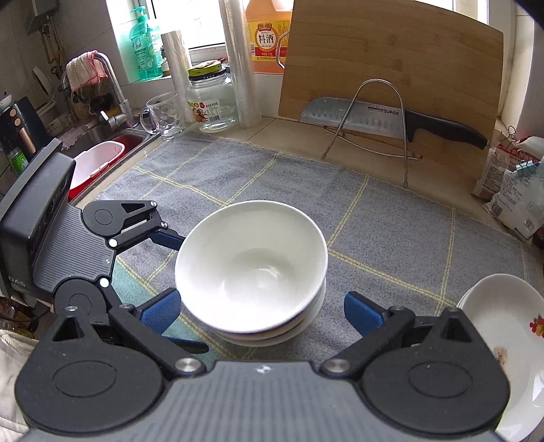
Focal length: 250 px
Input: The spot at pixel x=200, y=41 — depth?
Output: The camera is 61.1 centimeters from the spot at pixel x=200, y=41.
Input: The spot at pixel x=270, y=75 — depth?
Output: The camera is 45.4 centimeters from the spot at pixel x=270, y=75.
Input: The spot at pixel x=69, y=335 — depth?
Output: The camera is 6.3 centimeters from the spot at pixel x=69, y=335.
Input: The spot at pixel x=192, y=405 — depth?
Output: The camera is 4.0 centimeters from the spot at pixel x=192, y=405.
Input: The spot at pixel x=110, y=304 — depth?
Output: The camera is 15.3 centimeters from the spot at pixel x=110, y=304.
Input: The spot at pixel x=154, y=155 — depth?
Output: The camera is 48.4 centimeters from the spot at pixel x=154, y=155.
